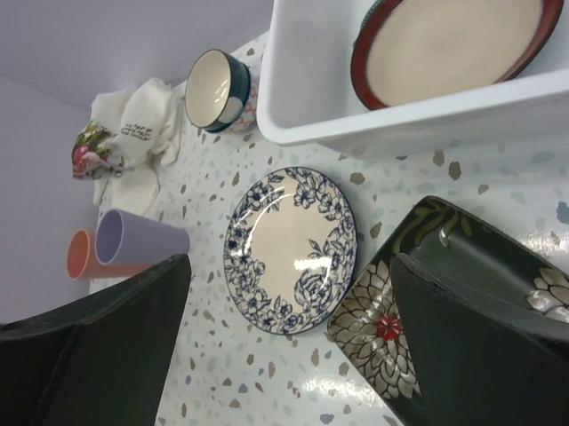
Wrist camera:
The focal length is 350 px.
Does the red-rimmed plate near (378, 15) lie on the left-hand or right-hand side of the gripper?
right
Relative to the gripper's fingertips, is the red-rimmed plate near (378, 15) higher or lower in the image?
The red-rimmed plate near (378, 15) is higher in the image.
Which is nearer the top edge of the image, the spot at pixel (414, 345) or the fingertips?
The fingertips are closer to the top edge than the spot at pixel (414, 345).
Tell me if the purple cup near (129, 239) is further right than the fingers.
no
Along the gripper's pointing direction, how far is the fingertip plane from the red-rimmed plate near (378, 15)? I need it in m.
Still 0.371 meters.
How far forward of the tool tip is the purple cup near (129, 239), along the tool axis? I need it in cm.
22.6 centimeters or so.
